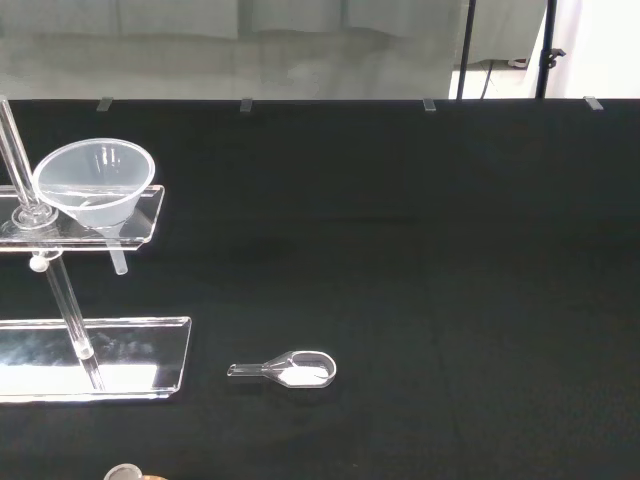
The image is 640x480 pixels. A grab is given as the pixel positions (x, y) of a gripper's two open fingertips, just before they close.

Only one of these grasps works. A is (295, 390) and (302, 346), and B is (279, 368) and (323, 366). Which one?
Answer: A

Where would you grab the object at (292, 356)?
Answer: [[295, 346], [303, 388]]

